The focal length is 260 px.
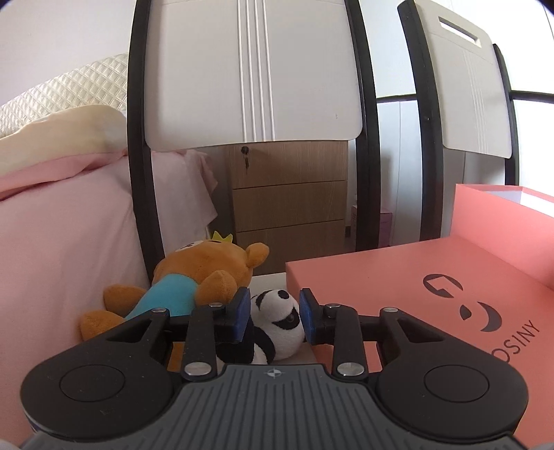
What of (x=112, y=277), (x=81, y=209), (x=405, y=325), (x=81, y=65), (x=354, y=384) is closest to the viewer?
(x=354, y=384)

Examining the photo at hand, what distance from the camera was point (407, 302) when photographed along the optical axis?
8.36 inches

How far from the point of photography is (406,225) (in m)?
0.944

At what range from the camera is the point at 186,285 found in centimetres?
19.9

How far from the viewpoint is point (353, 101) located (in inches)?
12.15

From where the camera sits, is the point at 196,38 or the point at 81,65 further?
the point at 81,65

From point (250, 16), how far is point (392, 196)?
948 mm

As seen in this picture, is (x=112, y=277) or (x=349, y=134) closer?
(x=112, y=277)

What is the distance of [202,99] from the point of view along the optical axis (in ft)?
0.918

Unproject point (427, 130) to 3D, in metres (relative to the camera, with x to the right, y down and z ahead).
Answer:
(0.251, -0.166, 0.347)

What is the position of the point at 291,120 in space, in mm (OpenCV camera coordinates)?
(23, -139, 304)

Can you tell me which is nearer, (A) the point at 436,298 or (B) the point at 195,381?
(B) the point at 195,381

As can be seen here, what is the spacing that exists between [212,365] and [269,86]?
0.314 meters

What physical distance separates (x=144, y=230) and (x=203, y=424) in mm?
304

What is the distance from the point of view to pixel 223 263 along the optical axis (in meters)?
0.233

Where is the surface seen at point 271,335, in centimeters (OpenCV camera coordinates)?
(-0.1, 8.0, 18.9)

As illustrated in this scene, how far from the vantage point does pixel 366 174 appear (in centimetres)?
33.9

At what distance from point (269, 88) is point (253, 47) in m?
0.064

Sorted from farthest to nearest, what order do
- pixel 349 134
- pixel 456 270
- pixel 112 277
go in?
1. pixel 349 134
2. pixel 456 270
3. pixel 112 277

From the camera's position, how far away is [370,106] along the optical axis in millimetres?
307

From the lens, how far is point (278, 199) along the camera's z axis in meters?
0.812

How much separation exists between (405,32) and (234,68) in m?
0.321

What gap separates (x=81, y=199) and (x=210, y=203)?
0.593m
